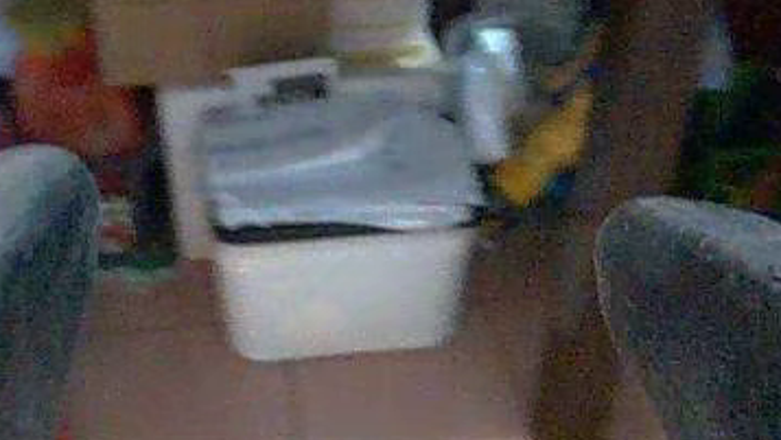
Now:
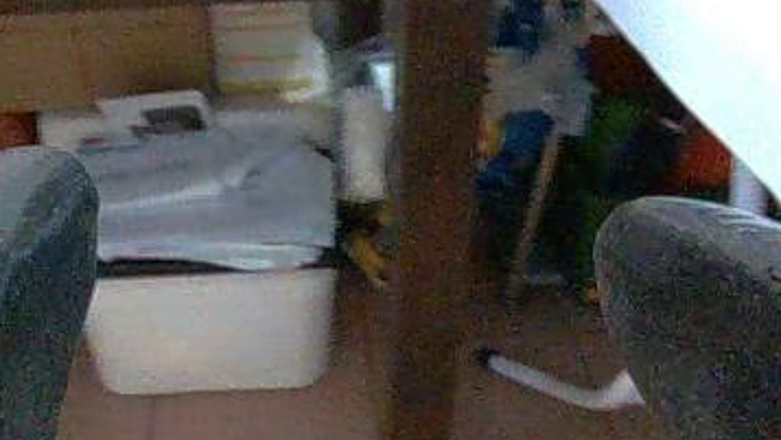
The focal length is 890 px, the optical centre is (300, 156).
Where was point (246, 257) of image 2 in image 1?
[401, 218]
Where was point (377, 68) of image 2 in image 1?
[484, 34]
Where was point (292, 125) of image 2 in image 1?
[410, 91]
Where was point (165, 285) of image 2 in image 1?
[314, 249]
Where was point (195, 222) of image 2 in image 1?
[342, 186]
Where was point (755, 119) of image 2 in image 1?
out of view
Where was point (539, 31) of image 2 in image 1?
out of view
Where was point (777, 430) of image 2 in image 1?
on the gripper
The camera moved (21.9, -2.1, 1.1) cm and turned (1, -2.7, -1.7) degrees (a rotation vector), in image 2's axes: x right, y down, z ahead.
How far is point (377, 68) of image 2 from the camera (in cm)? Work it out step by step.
Same point in image 1: (484, 34)
Lens distortion: small
With the camera's turn undone = (484, 34) rotated by (-1, 2.7, 1.7) degrees = (531, 55)
Shift in x = 531 - 377 = 154 px
Pixels from centre = 531 - 300 = 231 px
Depth = (focal length * move right - pixels from centre * move ahead) / shift = (890 * 21.9 - 231 * 1.1) / 154 = (19491 - 254.1) / 154 = 19236.9 / 154 = 124.9 cm
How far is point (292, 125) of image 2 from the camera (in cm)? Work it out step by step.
Same point in image 1: (410, 91)
Lens distortion: small
With the camera's turn undone = (410, 91) rotated by (-1, 2.7, 1.7) degrees = (454, 110)
Shift in x = 454 - 292 = 162 px
Pixels from centre = 454 - 300 = 154 px
Depth = (focal length * move right - pixels from centre * move ahead) / shift = (890 * 21.9 - 154 * 1.1) / 162 = (19491 - 169.4) / 162 = 19321.6 / 162 = 119.3 cm
